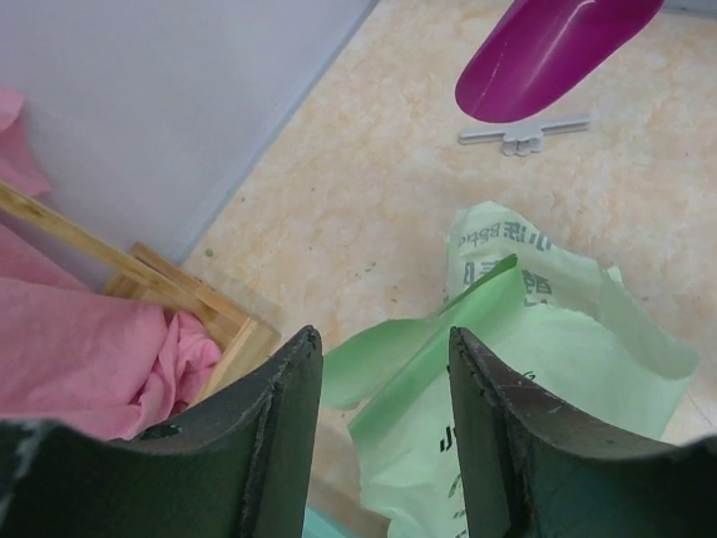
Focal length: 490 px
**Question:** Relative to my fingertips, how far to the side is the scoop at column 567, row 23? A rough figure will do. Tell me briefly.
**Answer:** Maybe 0.09 metres to the right.

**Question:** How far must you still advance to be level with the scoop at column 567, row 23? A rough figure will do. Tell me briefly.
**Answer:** The scoop at column 567, row 23 is 0.18 metres ahead.

